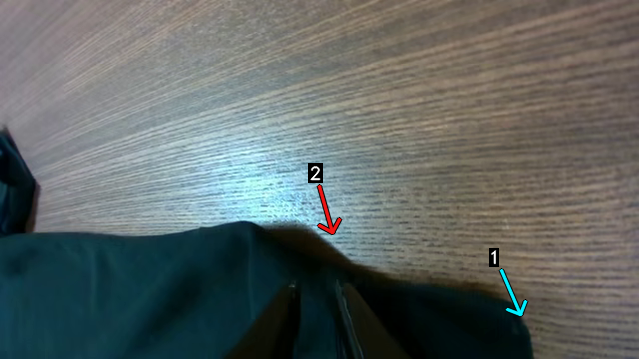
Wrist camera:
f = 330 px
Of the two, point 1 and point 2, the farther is point 2.
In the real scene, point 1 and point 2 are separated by 63 millimetres, point to point.
